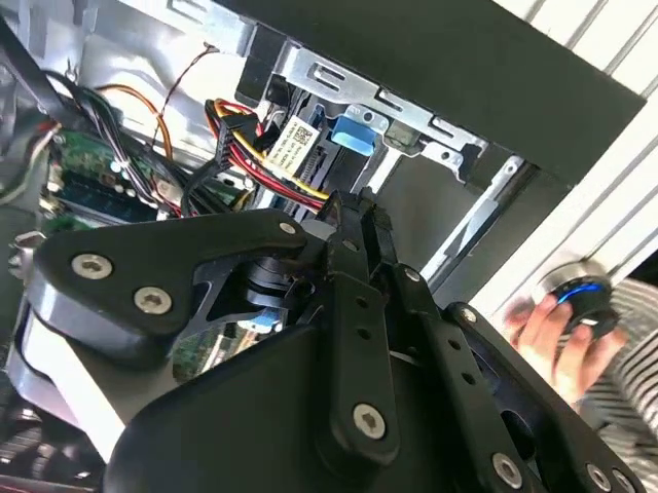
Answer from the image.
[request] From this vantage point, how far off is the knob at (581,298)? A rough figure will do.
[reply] 389 millimeters
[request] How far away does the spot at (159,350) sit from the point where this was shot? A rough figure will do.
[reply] 67 millimeters
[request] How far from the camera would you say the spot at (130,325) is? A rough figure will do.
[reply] 64 millimeters
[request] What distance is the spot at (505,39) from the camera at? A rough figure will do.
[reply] 126 millimeters
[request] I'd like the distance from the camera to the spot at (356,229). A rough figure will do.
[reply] 134 millimeters
